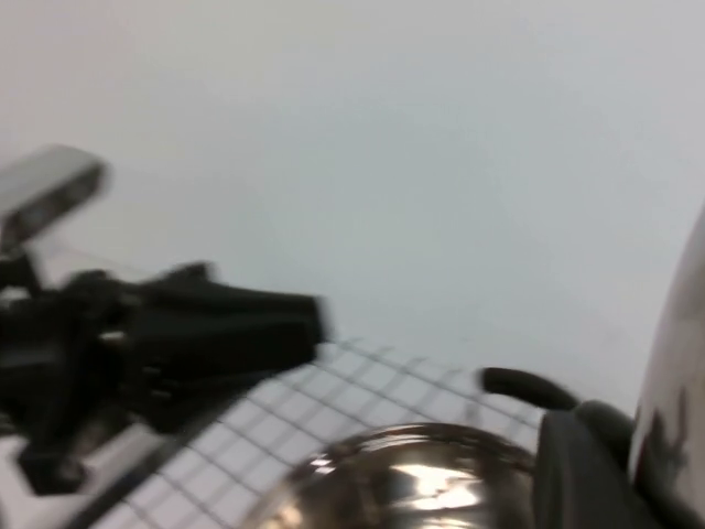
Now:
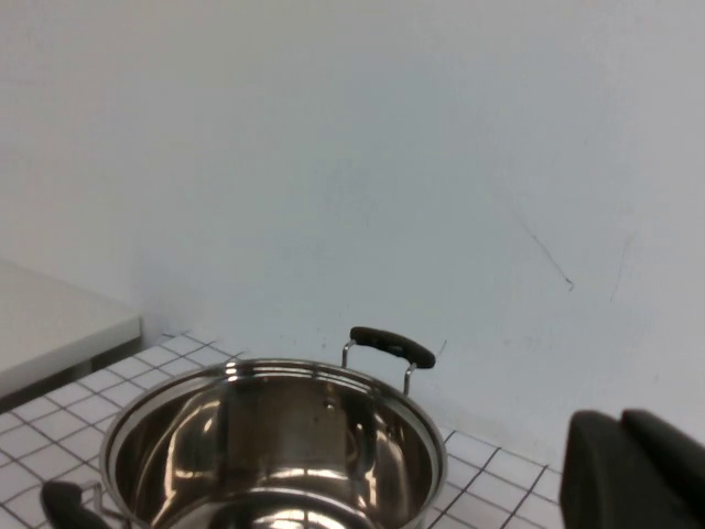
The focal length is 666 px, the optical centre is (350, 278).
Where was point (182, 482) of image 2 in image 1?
out of view
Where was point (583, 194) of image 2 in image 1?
out of view
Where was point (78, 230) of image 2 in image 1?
[218, 248]
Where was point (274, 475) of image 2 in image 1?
out of view
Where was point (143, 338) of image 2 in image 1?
hidden
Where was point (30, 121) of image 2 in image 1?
[142, 150]
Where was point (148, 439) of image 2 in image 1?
out of view
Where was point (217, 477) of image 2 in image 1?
out of view
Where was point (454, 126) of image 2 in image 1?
[595, 78]
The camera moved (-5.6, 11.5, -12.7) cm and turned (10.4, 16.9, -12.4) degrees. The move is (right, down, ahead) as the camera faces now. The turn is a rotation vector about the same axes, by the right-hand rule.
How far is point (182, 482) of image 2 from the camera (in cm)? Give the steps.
In image 1: out of view, so can't triangulate
Estimated depth: about 50.2 cm
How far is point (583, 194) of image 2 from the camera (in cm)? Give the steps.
In image 1: out of view, so can't triangulate
Estimated depth: about 56.5 cm
